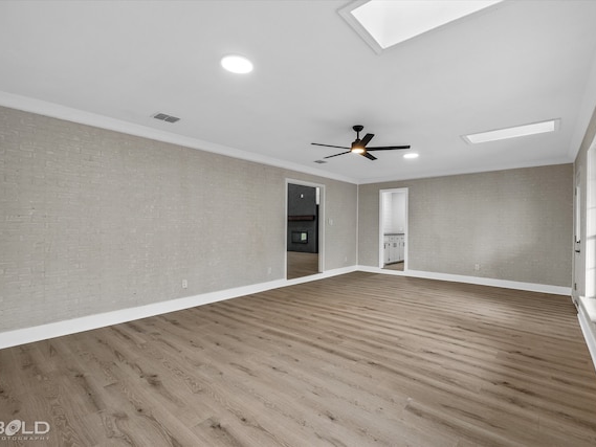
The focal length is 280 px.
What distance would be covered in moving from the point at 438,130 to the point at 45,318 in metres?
5.28

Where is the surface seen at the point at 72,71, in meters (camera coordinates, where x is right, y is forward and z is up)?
(-1.99, 2.65, 1.35)

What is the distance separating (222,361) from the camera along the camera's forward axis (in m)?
2.63

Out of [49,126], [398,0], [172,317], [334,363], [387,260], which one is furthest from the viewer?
[387,260]

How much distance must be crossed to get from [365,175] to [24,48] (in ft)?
20.9

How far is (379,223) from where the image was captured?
7709 millimetres

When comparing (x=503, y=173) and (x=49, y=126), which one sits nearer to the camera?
(x=49, y=126)

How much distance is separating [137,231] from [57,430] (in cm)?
257

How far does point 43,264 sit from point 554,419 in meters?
4.75

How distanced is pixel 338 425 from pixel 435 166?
5765 millimetres

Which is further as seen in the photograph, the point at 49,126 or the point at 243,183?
the point at 243,183

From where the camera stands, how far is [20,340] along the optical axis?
123 inches

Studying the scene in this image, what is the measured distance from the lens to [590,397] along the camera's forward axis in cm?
194

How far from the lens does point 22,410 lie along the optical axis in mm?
1992

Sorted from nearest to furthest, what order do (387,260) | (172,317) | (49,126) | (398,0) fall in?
1. (398,0)
2. (49,126)
3. (172,317)
4. (387,260)

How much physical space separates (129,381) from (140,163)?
281 centimetres

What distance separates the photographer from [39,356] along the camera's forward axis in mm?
2821

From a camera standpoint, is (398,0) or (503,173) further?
(503,173)

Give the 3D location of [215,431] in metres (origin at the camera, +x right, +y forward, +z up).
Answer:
(-0.49, 1.73, -1.24)

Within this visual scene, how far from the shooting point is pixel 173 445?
163 centimetres

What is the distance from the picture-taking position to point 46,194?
331 cm

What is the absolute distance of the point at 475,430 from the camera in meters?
1.66

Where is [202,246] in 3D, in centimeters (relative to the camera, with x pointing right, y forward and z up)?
(-152, 468, -37)
